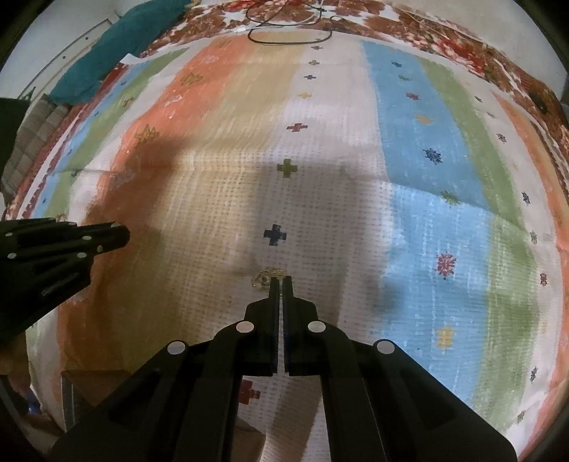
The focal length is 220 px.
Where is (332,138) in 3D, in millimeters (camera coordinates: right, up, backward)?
(45, 88, -187)

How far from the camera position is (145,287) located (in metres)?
0.151

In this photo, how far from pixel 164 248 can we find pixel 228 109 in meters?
0.170

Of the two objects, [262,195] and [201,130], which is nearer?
[262,195]

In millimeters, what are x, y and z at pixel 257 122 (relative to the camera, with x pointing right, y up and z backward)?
(-28, 115, -205)

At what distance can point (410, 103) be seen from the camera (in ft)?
0.691

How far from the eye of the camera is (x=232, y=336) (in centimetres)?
7.1

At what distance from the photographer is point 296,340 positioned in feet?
0.246

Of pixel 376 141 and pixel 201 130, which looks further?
pixel 201 130

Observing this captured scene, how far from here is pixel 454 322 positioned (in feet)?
0.393

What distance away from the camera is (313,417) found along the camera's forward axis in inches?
4.17

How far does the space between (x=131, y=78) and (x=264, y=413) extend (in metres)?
0.659

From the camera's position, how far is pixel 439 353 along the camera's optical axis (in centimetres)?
11.2

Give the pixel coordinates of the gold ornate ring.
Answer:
(264,278)

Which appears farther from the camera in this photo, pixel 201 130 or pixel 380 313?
pixel 201 130

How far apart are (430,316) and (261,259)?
0.133 metres

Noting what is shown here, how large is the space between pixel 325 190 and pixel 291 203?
2.8 cm

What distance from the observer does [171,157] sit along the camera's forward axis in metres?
0.198

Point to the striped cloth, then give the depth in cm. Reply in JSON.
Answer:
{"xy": [319, 198], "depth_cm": 16.3}
